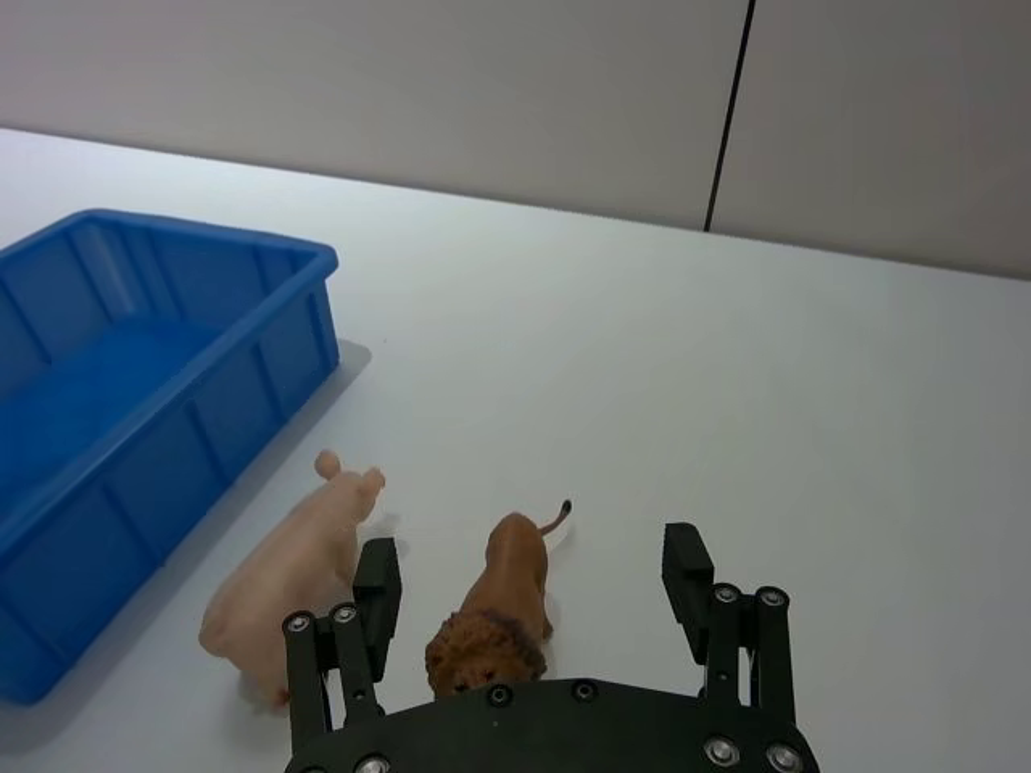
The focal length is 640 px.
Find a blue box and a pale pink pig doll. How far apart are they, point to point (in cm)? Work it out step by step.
Blue box: pixel (163, 338), depth ≈ 39.9 cm
Pale pink pig doll: pixel (298, 567), depth ≈ 21.9 cm
Gap across the image ≈ 17.4 cm
Depth gap = 39.9 - 21.9 = 18.0 cm
Straight-line distance = sqrt(gap across the image^2 + depth gap^2) = sqrt(17.4^2 + 18.0^2) = 25.0 cm
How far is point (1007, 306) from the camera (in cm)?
42.2
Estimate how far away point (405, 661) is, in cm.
24.4
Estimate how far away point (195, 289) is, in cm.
38.9
